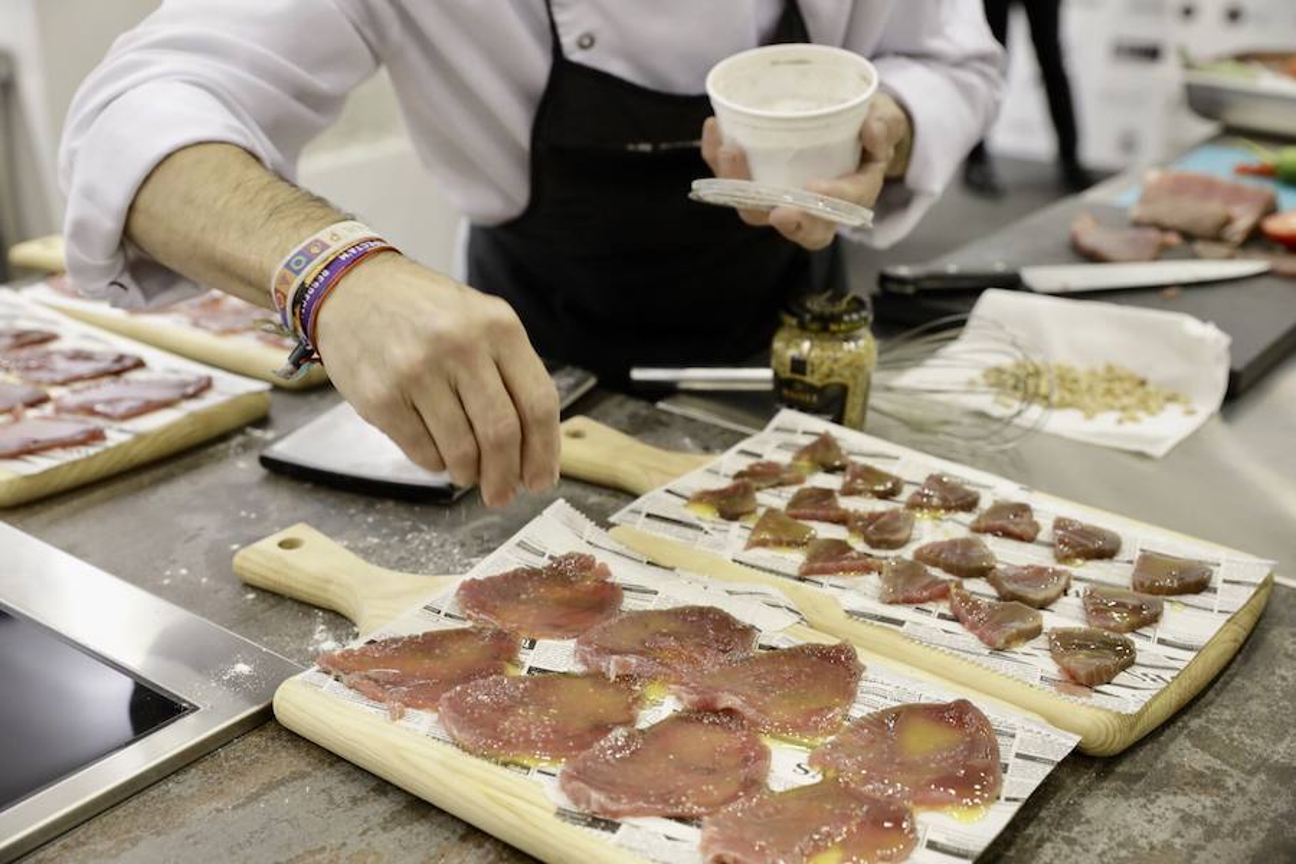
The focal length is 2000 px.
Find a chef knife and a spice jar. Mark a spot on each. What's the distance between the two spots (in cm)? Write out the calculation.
Chef knife: pixel (1062, 277), depth ≈ 163.3 cm
Spice jar: pixel (825, 356), depth ≈ 137.6 cm
Gap across the image ≈ 22.9 cm
Depth gap = 163.3 - 137.6 = 25.7 cm
Distance = sqrt(gap across the image^2 + depth gap^2) = sqrt(22.9^2 + 25.7^2) = 34.4 cm
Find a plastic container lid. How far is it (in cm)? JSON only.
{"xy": [778, 199], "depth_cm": 127.6}
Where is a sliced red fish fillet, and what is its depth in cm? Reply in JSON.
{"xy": [668, 768], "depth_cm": 105.0}
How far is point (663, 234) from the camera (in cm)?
150.6
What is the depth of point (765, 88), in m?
1.307
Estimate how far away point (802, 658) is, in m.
1.126
